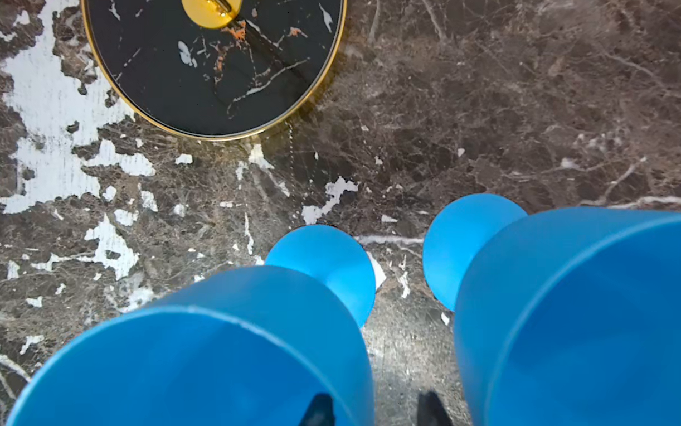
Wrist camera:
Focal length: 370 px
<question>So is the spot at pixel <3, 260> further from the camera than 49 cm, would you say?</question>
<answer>Nope</answer>
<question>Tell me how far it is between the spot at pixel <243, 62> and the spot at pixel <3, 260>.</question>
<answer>Approximately 20.8 cm.</answer>
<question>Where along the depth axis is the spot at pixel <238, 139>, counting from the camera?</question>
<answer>24.6 cm.</answer>
